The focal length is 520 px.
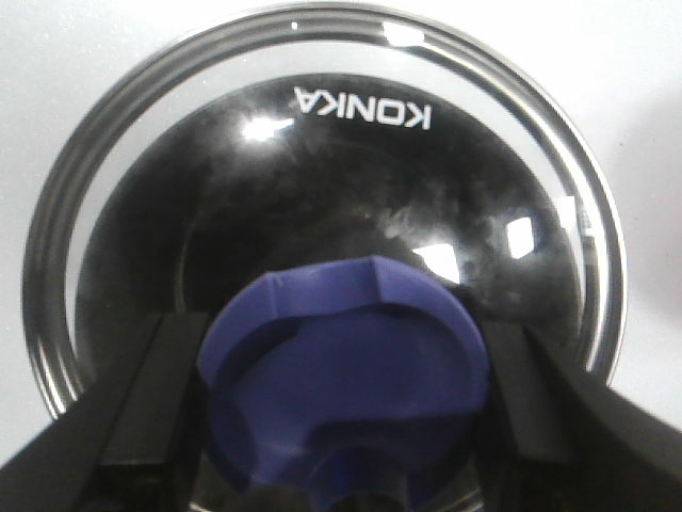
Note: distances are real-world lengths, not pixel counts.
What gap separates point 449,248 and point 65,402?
0.131m

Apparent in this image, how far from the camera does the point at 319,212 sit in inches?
6.72

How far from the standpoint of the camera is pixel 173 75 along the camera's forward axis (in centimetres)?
17.3

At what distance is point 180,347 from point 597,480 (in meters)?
0.070

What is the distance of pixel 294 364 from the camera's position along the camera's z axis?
0.298 ft

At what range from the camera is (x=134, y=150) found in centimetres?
17.2

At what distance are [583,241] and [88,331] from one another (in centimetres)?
16.9

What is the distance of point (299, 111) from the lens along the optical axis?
0.554 feet

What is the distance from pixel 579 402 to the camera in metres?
0.081

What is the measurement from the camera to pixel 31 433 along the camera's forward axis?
0.875 ft

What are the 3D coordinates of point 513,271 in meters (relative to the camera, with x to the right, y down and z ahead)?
(0.058, 0.013, 0.176)

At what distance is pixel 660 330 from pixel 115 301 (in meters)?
0.263

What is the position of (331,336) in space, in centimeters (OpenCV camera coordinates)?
(-0.2, 1.8, 9.0)

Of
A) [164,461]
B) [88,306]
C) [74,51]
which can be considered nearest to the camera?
[164,461]

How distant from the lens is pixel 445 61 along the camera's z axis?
0.186 meters

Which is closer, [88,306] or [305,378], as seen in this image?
[305,378]

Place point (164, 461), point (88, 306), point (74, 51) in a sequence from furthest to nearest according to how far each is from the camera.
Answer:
point (74, 51) → point (88, 306) → point (164, 461)

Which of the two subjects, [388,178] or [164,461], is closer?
[164,461]

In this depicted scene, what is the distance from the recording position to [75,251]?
0.552ft

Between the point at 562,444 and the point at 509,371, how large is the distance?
1.7 cm

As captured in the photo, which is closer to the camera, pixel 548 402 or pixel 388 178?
pixel 548 402

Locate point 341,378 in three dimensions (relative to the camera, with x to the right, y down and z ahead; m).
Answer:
(0.000, 0.025, 0.091)
